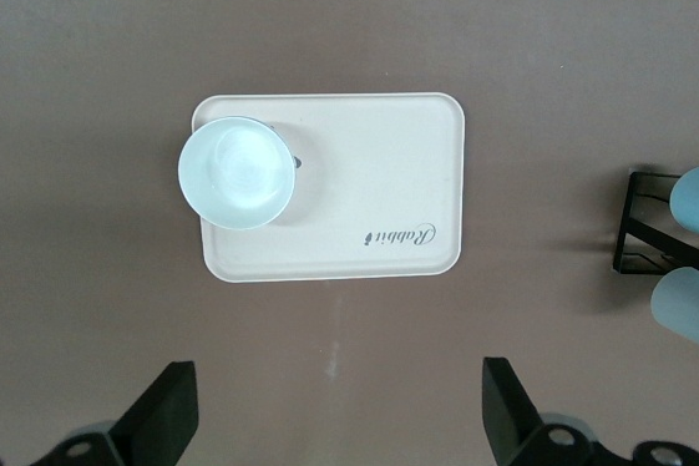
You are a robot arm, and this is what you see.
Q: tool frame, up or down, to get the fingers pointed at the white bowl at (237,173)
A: up
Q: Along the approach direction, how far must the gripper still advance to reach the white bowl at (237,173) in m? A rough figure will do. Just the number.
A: 0.38
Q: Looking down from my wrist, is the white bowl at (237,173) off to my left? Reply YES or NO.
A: YES
